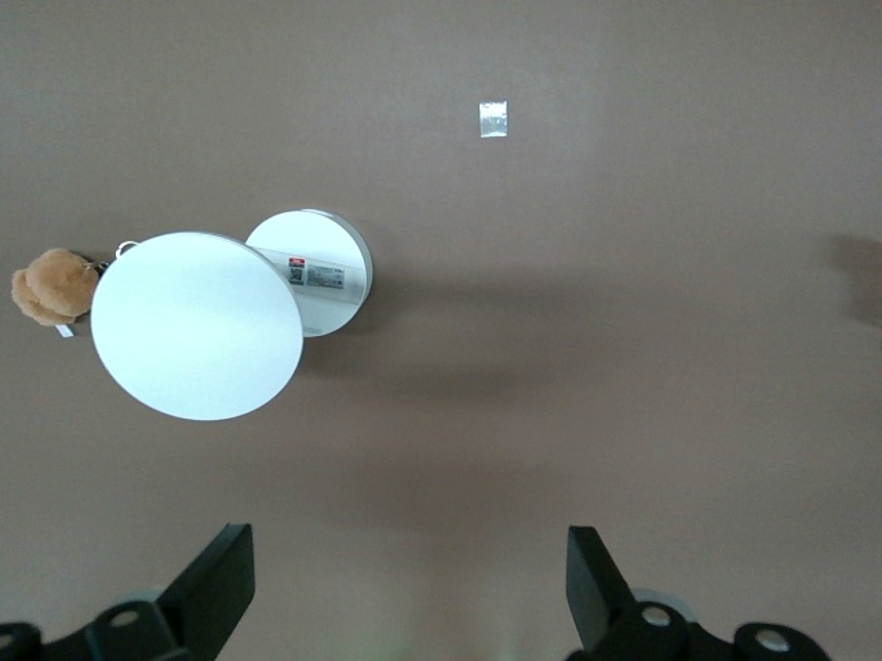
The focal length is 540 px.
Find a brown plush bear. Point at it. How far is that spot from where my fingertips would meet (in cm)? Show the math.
Where the fingertips would meet: pixel (411, 538), depth ≈ 16.4 cm
Brown plush bear: pixel (53, 289), depth ≈ 48.9 cm
Ahead = object depth - fingertip depth = 48.9 - 16.4 = 32.5 cm
Right of the fingertips ≈ -35.2 cm
Down from the fingertips ≈ -10.5 cm
Distance = √(ahead² + right² + down²) = √(32.5² + (-35.2)² + (-10.5)²) = 49.0 cm
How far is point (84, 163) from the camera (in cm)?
49.7
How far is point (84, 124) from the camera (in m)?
0.49
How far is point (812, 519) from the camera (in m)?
0.59
